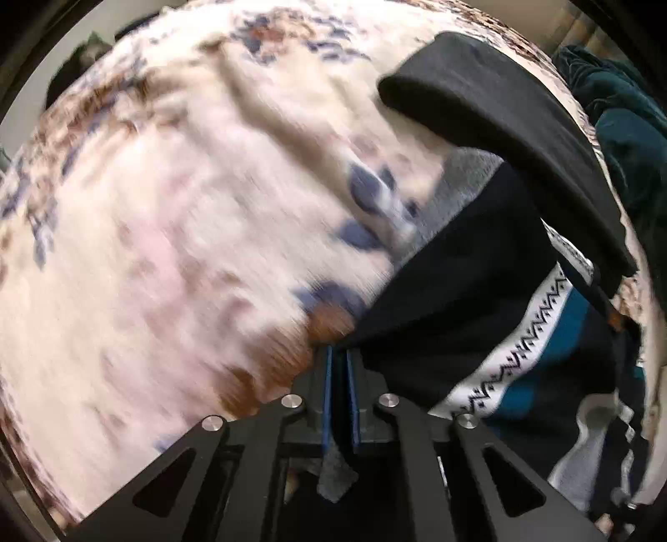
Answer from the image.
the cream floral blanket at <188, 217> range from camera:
13.2 cm
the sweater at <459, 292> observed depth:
11.1 cm
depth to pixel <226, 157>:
14.3 cm
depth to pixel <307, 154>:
14.8 cm
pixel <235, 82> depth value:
16.0 cm
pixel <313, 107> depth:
15.9 cm
